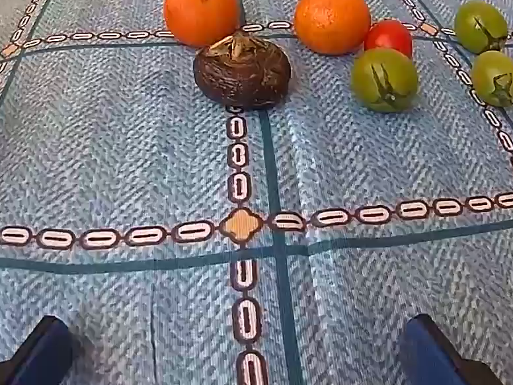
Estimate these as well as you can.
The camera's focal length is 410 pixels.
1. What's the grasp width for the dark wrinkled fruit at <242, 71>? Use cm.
approximately 4.0 cm
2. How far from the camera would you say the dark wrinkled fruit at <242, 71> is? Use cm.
approximately 15.5 cm
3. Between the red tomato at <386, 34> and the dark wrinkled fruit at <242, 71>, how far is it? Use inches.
approximately 3.0 in
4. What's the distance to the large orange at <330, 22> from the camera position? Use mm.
approximately 174 mm
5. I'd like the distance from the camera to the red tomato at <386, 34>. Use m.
approximately 0.171 m
